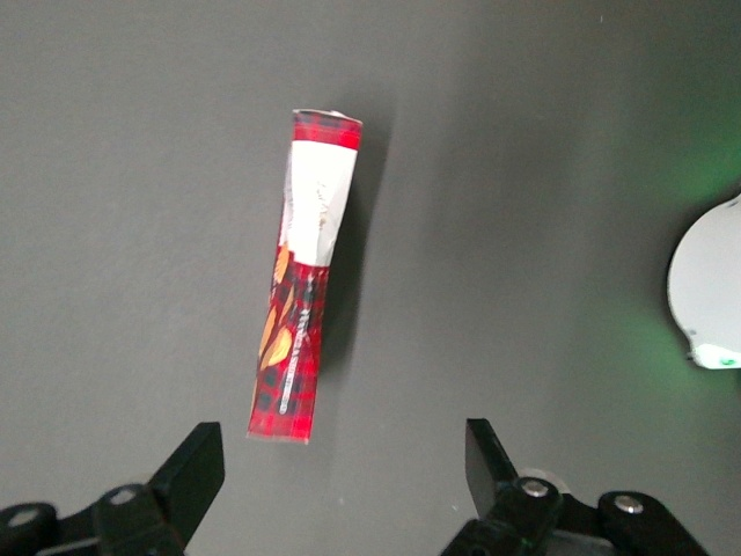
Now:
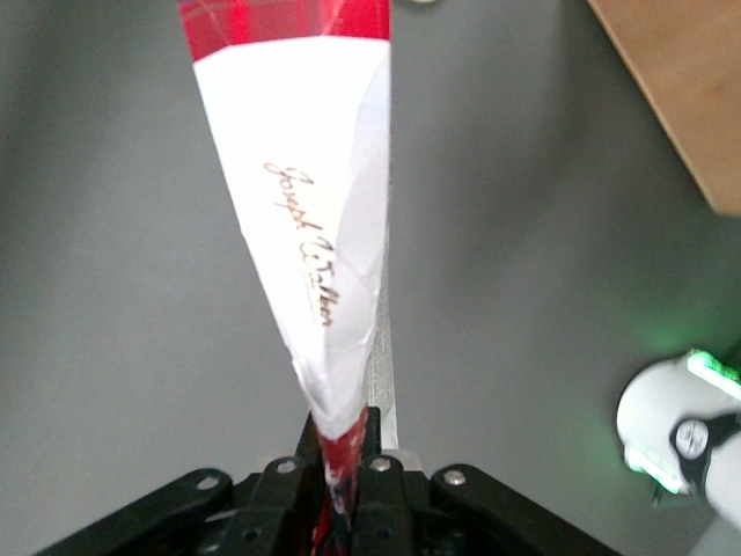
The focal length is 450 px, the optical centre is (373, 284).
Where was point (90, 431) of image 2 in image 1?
out of view
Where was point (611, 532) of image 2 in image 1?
[701, 472]
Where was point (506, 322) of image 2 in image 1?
[479, 195]
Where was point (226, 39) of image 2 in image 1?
moved
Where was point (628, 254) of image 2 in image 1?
[627, 56]
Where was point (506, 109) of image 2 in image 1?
out of view
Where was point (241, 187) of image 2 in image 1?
moved
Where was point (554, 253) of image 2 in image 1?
[521, 74]
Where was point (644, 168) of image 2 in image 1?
out of view
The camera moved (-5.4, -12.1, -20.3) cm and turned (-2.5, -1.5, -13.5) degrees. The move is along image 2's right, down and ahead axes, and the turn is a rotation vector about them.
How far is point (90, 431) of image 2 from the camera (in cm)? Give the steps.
Same point in image 1: out of view, so can't triangulate
Depth ≈ 58.1 cm
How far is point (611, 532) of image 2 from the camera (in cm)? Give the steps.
Same point in image 1: (701, 472)
Lens distortion: small
With the camera's turn undone = (701, 472) rotated by (2.5, 1.5, 13.5) degrees = (661, 525)
Parallax in x = 661 - 611 = 50 px
Pixels from centre = 661 - 373 = 288 px
Depth = (focal length * move right - pixels from centre * move ahead) / parallax = (450 * (-5.4) - 288 * (-20.3)) / 50 = (-2430 - (-5846.4)) / 50 = 3416.4 / 50 = 68.3 cm
